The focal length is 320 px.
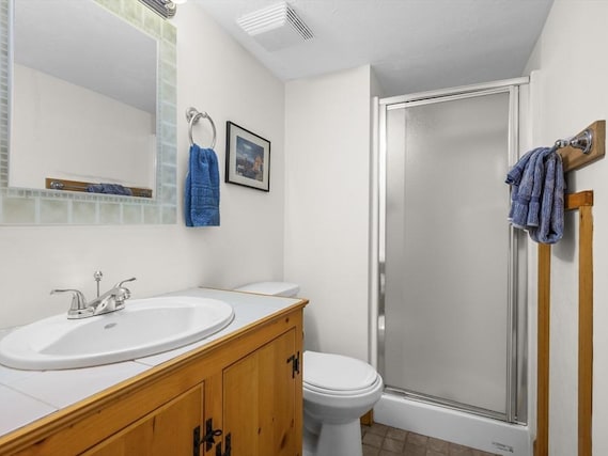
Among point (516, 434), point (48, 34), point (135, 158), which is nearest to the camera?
point (48, 34)

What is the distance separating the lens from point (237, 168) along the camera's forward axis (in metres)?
1.82

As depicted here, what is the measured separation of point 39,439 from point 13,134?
0.86 metres

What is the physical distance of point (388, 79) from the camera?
2.28 m

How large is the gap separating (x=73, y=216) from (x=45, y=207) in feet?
0.26

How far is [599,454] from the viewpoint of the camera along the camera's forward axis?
0.90 m

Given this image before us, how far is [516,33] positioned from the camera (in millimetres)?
1711

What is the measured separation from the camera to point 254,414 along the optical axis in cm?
101

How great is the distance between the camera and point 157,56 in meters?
1.36

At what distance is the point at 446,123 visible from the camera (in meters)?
1.96

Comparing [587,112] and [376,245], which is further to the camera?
[376,245]

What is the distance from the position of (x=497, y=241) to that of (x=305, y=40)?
158cm

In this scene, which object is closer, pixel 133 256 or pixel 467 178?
pixel 133 256

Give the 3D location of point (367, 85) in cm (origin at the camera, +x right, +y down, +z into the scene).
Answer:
(40, -91, 205)

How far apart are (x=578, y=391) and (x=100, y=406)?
1.36 m

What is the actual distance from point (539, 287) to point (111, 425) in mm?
1817

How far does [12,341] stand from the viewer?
0.75 metres

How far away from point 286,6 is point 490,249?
5.52ft

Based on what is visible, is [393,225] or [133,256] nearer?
[133,256]

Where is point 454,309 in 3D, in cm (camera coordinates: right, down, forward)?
(91, 49, 193)

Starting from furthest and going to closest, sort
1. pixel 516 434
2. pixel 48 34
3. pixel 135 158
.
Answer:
pixel 516 434
pixel 135 158
pixel 48 34

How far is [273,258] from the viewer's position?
2.17m

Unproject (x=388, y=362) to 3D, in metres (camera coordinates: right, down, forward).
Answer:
(0.55, 0.88, 2.09)
